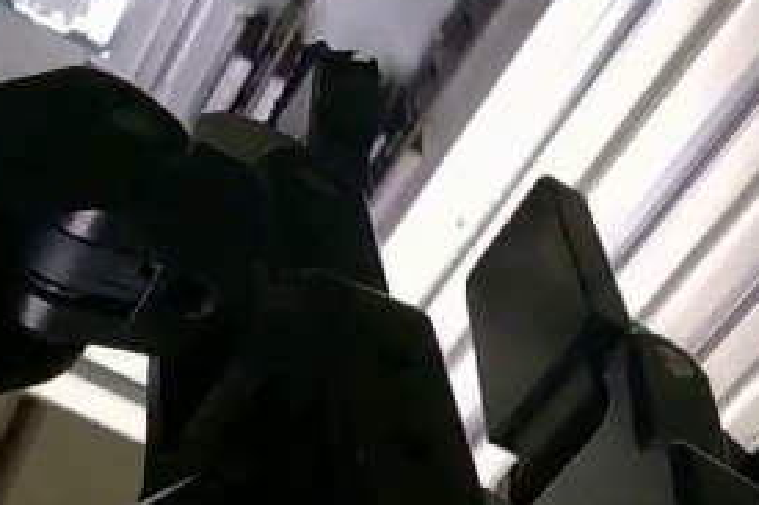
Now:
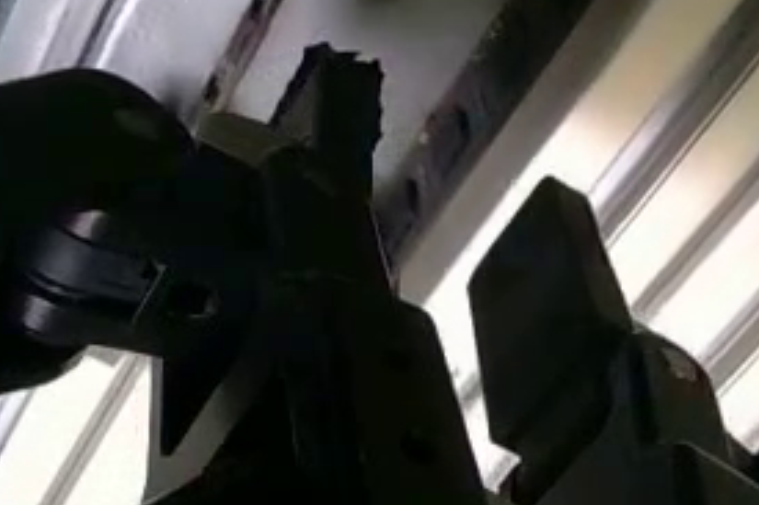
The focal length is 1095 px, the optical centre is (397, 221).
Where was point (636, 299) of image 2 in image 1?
[591, 159]
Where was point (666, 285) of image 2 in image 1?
[612, 148]
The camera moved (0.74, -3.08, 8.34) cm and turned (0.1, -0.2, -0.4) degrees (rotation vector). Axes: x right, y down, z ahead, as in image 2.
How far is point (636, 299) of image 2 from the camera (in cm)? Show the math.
In image 1: (591, 159)
Lens distortion: small
With the camera's turn undone = (591, 159) rotated by (-0.1, 0.2, 0.4) degrees = (595, 162)
Disparity in y = 162 - 299 = -137 px
Pixels from centre = 162 - 221 = -59 px
Depth = (focal length · move down - pixels from centre · move ahead) / disparity = (1095 · (-3.08) - (-59) · 8.34) / (-137) = (-3372.6 - (-492.06)) / (-137) = -2880.54 / (-137) = 21.0 cm
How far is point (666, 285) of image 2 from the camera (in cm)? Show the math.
In image 1: (612, 148)
Lens distortion: small
With the camera's turn undone = (612, 148) rotated by (-0.1, 0.2, 0.4) degrees = (616, 151)
Disparity in y = 151 - 285 = -134 px
Pixels from centre = 151 - 221 = -70 px
Depth = (focal length · move down - pixels from centre · move ahead) / disparity = (1095 · (-3.08) - (-70) · 8.34) / (-134) = (-3372.6 - (-583.8)) / (-134) = -2788.8 / (-134) = 20.8 cm
